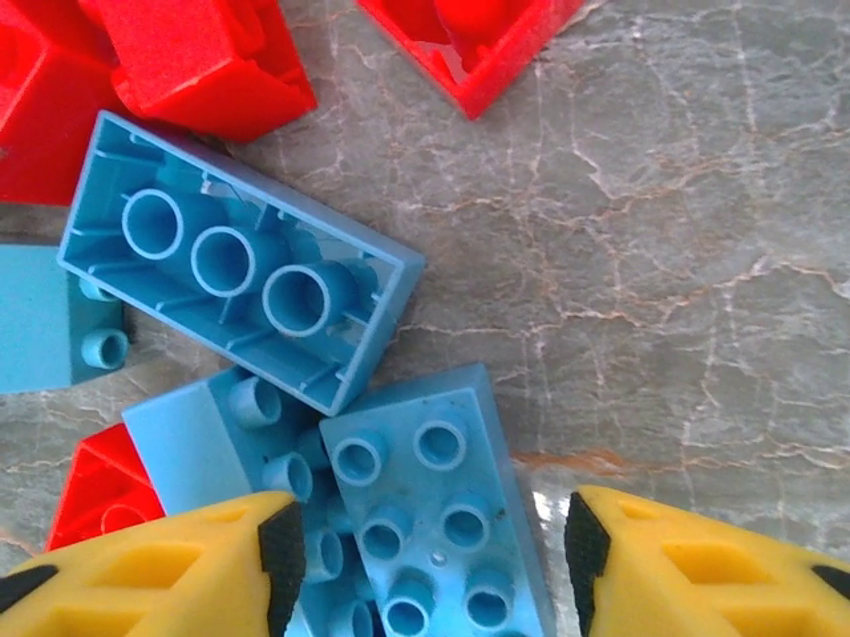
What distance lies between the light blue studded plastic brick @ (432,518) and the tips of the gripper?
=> 0.7cm
